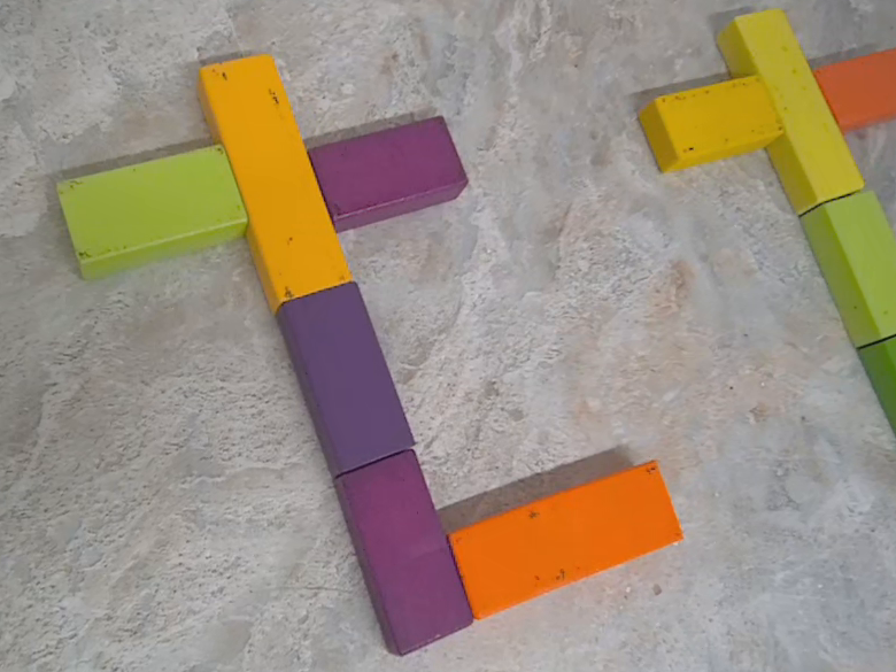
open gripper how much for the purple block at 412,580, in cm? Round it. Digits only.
3

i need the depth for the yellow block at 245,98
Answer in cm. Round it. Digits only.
28

